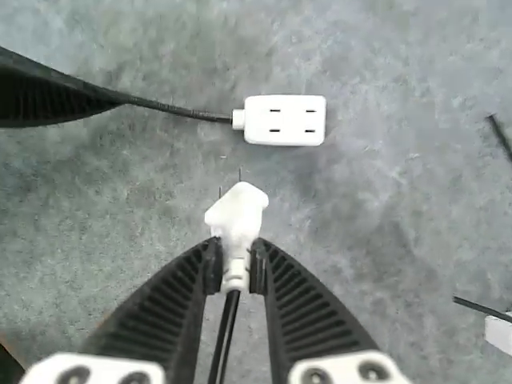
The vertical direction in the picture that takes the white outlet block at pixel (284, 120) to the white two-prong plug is down.
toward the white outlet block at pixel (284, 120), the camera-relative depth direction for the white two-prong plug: farther
